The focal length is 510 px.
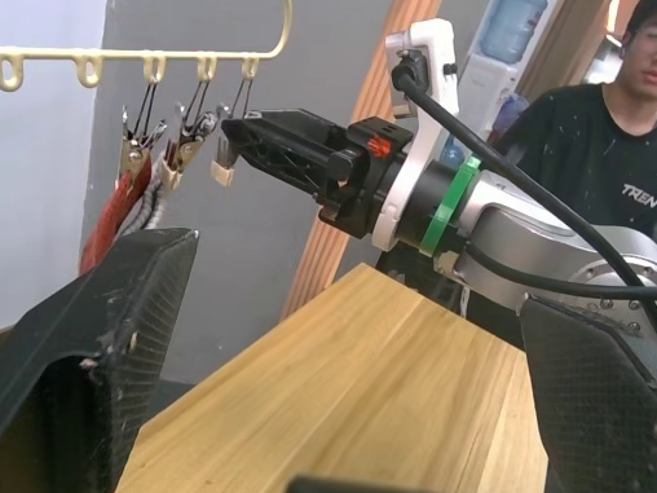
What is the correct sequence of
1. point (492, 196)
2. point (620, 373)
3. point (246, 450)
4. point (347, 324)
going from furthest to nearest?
point (347, 324) → point (246, 450) → point (492, 196) → point (620, 373)

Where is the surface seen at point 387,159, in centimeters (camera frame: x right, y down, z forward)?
(3.1, -4.6, 27.2)

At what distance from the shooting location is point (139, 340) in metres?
0.07

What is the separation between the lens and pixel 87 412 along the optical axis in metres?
0.06

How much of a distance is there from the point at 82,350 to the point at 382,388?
43.8 cm

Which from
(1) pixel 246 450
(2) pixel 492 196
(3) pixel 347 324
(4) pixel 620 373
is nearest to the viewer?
(4) pixel 620 373

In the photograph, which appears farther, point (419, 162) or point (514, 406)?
point (514, 406)

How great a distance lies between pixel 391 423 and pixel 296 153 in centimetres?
26.8

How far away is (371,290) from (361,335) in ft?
0.31

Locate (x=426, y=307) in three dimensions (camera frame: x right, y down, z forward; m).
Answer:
(0.115, 0.072, 0.602)

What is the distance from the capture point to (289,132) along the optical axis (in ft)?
0.93

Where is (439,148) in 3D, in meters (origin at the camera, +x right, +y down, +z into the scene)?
(0.058, -0.052, 0.269)

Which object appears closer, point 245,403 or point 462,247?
point 462,247

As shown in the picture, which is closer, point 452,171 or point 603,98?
point 452,171

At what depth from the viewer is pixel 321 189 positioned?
11.04 inches

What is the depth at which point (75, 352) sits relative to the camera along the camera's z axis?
6.0 centimetres

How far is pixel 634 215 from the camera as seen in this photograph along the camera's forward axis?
3.425ft

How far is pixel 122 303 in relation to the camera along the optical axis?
0.225 ft

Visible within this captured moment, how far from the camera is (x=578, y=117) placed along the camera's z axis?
1.07 m

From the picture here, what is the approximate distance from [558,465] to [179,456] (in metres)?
0.35

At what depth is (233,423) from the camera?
1.360ft

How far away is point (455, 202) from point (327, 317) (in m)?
0.33

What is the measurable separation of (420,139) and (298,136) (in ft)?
0.22
